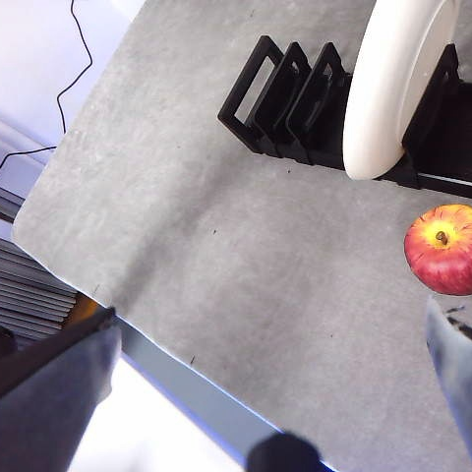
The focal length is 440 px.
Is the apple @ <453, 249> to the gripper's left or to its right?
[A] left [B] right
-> B
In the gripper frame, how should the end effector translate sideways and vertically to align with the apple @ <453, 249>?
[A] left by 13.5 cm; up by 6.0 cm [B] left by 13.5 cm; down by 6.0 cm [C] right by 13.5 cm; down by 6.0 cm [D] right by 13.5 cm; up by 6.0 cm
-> C
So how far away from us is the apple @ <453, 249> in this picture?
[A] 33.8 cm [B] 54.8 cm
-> A
